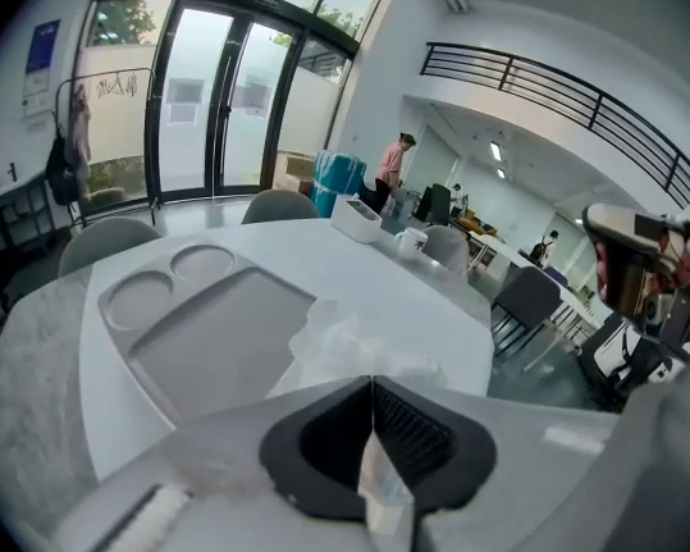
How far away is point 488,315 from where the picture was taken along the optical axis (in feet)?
1.480

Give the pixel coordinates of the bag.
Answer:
(342, 340)

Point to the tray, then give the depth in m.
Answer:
(206, 337), 0.235 m

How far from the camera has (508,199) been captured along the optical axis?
4142 millimetres

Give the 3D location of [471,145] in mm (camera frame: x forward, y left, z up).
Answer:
(3907, -3266, 3519)

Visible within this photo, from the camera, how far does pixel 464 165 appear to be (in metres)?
4.781

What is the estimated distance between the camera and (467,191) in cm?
501.8

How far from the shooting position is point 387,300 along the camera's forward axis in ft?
1.288

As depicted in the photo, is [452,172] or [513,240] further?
[452,172]

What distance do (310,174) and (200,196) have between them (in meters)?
1.469

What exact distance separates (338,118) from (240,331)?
10.895ft

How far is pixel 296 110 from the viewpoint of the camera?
2.176 meters

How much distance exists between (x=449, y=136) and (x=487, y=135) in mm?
1272

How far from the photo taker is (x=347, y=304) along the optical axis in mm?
354

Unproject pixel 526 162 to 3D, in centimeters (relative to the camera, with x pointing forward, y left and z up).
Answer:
(278.7, -388.6, 255.2)

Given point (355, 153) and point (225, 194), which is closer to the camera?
point (225, 194)

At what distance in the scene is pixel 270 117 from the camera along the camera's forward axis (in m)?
2.051

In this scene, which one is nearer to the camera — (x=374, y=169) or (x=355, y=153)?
(x=355, y=153)

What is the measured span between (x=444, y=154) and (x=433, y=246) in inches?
205.83
